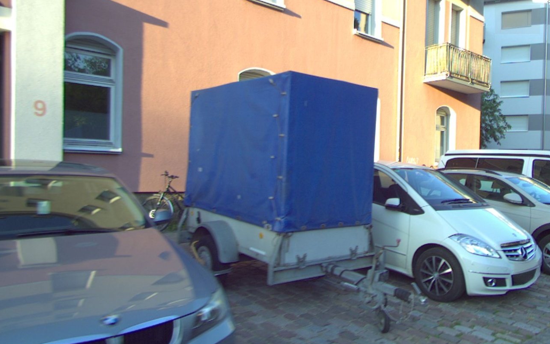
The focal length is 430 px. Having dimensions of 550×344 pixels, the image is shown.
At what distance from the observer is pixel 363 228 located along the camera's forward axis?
15.8 ft

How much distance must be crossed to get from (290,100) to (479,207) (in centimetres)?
284

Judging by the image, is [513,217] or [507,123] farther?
[507,123]

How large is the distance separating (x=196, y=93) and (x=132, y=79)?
3.09 metres

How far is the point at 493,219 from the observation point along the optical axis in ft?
16.5

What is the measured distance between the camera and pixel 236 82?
4956 millimetres

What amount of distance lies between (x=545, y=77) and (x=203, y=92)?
1438 inches

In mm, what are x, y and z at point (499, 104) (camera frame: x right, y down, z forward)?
(15834, -4586, 29081)

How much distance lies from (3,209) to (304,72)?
3427mm

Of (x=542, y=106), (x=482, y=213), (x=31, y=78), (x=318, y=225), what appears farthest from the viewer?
(x=542, y=106)

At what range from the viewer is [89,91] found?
1246 cm

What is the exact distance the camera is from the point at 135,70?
27.5ft

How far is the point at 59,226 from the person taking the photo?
3052 millimetres

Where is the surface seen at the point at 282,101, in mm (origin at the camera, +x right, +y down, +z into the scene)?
(80, -662, 4203)

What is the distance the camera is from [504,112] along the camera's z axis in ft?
103

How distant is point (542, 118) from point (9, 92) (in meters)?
37.1

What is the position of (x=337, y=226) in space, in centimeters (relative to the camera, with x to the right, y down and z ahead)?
(68, 57, 460)

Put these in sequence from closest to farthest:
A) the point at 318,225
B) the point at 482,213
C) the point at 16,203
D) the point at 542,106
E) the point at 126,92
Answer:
the point at 318,225, the point at 16,203, the point at 482,213, the point at 126,92, the point at 542,106

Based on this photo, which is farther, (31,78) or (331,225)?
(31,78)

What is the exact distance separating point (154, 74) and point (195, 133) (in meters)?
3.36

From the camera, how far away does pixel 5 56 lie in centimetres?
723

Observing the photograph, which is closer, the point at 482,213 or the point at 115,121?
the point at 482,213

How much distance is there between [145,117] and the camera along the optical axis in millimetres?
8518
